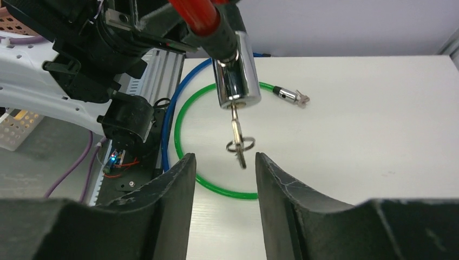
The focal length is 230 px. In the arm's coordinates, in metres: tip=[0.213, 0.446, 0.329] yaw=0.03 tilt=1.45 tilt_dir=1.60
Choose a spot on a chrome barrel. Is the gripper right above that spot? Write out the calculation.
Chrome barrel: at (236, 73)
Going straight down, the gripper lands at: (232, 234)
Offset right in the image ≈ 0.008 m
Offset up in the image ≈ 0.027 m
Image right, in the arm's axes = (cos(yaw), sin(yaw)) = (cos(0.03), sin(0.03)) = (1.000, 0.030)
Image up, in the arm's axes = (-sin(yaw), cos(yaw)) = (-0.030, 1.000)
Move = offset right × image right + offset up × image up = 0.008 × (1.000, 0.030) + 0.027 × (-0.030, 1.000) = (0.007, 0.027) m
New position = tip + move = (0.213, 0.446) + (0.007, 0.027) = (0.220, 0.473) m
Distance to move = √(0.007² + 0.027²) = 0.028 m
Lined up (within 0.02 m)? 0.028 ≥ 0.02, so no
